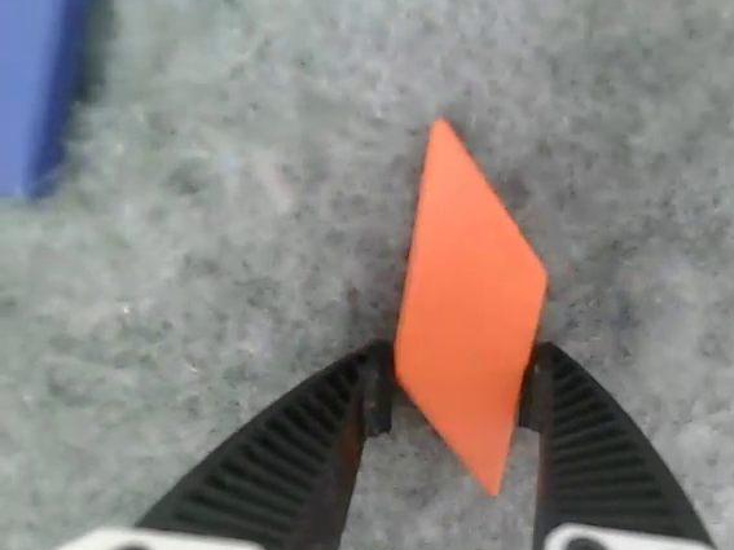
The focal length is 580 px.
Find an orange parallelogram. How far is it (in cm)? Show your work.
Pixel: (467, 280)
Opposite edges: (402, 295), (540, 318)
Span in pixels = sqrt((540 - 402)^2 + (318 - 295)^2) = 140 px
True span: about 3.0 cm
Distance from the camera = focal length * true span / span in pixels = 580 * 3.0 / 140 = 12.4 cm
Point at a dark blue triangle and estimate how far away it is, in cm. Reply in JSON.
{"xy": [39, 73], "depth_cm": 9.3}
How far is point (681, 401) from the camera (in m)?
0.137
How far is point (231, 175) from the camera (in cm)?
11.1
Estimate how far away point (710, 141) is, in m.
0.122
